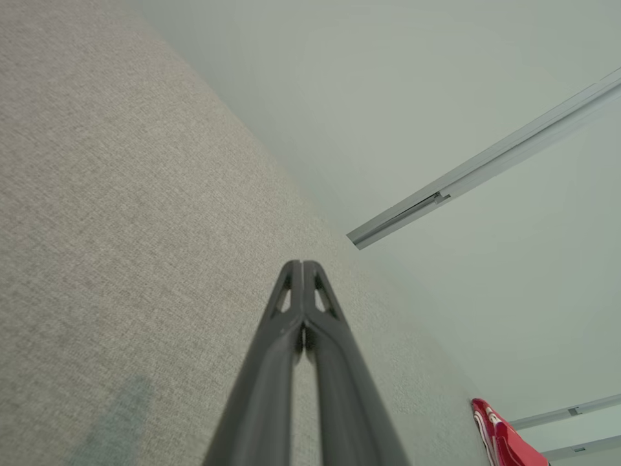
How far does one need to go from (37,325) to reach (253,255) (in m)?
0.15

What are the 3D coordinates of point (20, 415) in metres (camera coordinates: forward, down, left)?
(0.116, 0.069, 0.109)

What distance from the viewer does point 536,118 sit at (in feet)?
1.94

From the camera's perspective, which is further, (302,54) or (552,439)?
(552,439)

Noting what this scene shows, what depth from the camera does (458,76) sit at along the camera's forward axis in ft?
1.87

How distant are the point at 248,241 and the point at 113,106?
143 mm

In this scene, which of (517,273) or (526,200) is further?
(517,273)

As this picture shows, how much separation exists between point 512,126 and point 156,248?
0.67 metres

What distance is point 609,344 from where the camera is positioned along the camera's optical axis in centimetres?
88.3

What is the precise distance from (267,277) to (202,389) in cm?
10.3

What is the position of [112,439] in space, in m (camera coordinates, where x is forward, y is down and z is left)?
(0.135, 0.088, 0.084)

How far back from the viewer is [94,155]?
195 mm

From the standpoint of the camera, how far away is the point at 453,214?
742mm

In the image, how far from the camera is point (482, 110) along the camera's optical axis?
59.9 centimetres

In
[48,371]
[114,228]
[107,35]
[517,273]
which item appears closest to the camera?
[48,371]

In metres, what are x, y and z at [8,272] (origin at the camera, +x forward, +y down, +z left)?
(0.133, 0.017, 0.131)

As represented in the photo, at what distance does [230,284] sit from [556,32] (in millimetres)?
655

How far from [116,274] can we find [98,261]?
0.037 ft

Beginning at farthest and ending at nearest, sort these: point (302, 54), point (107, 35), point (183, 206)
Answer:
point (302, 54)
point (107, 35)
point (183, 206)

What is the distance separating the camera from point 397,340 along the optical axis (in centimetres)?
40.3

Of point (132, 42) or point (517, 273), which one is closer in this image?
point (132, 42)

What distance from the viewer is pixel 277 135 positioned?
67.1cm

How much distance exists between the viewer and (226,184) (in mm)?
288
